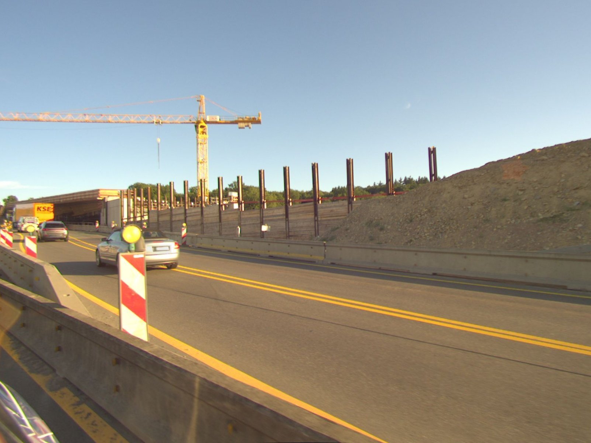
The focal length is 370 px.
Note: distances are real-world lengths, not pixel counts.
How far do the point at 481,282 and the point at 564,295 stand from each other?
205cm

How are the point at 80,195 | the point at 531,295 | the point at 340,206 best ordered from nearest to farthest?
the point at 531,295 < the point at 340,206 < the point at 80,195

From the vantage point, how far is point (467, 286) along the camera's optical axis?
346 inches

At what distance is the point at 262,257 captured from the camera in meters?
16.9

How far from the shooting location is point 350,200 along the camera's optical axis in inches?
1036

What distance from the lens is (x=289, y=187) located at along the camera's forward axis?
3082 centimetres

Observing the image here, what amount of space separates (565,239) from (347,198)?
1604 cm

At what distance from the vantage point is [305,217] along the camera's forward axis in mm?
29137

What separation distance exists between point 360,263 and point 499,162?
35.7 feet

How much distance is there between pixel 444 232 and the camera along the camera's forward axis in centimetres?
1519

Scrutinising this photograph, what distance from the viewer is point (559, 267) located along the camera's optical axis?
8324 millimetres

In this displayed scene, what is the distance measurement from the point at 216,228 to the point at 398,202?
22397 mm

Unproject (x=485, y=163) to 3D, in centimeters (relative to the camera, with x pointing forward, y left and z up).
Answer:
(1877, -988, 290)

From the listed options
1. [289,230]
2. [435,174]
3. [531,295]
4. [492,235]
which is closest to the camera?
[531,295]

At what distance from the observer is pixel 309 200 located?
2916 cm

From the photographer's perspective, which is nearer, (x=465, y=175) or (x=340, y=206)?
(x=465, y=175)

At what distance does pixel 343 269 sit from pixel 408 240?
4.98 metres

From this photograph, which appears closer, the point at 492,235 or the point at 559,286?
the point at 559,286

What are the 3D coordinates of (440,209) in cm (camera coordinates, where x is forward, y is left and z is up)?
(1676, -666, 55)

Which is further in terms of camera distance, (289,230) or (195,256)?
(289,230)

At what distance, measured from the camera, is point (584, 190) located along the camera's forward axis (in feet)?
44.0

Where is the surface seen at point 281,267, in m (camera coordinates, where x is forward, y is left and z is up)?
(13.08, 0.48, -1.57)

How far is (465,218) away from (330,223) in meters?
13.0
